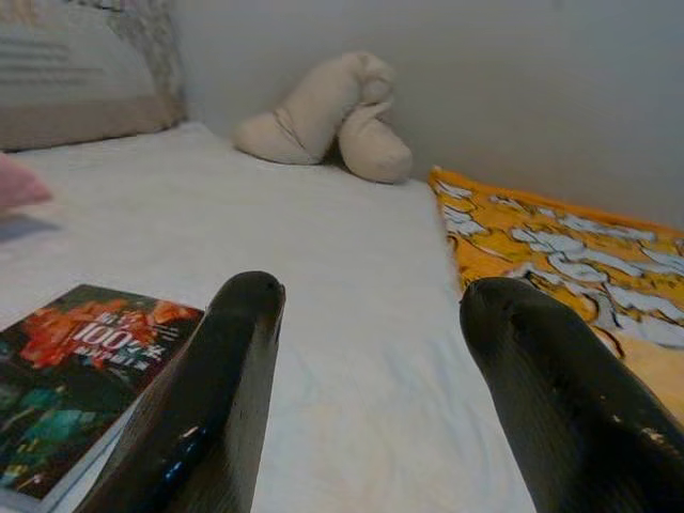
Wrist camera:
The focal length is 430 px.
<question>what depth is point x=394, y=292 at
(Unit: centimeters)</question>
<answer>Close to 56.5 cm.</answer>
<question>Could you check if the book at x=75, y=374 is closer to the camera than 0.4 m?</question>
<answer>Yep.</answer>
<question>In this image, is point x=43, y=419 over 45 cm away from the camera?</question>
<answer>Nope.</answer>
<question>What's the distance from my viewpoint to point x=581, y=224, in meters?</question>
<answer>I'd say 1.032 m.</answer>
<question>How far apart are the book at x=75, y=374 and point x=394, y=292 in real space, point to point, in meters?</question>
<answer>Around 0.364 m.</answer>
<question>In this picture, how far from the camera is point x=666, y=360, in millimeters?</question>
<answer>It's about 437 mm away.</answer>
